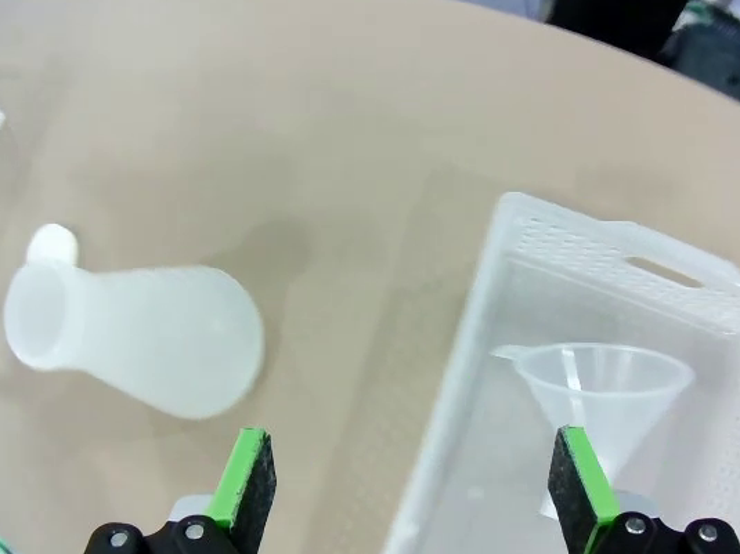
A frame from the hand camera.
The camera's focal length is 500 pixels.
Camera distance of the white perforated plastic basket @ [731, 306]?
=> 26.3 centimeters
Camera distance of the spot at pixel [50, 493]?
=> 35.0 centimeters
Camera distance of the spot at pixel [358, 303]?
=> 33.9 centimeters
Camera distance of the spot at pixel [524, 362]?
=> 31.6 centimeters
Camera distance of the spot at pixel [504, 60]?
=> 36.1 centimeters
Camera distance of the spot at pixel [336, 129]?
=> 36.6 centimeters
